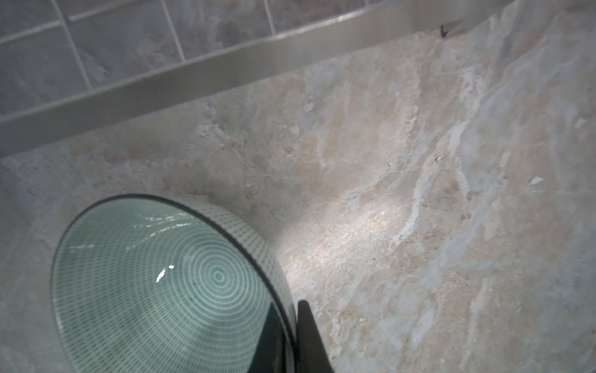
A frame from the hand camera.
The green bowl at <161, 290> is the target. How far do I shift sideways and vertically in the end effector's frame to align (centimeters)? Left: 8.1 cm, then down: 2.2 cm.
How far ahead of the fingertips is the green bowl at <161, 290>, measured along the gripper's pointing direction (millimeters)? 30 mm.
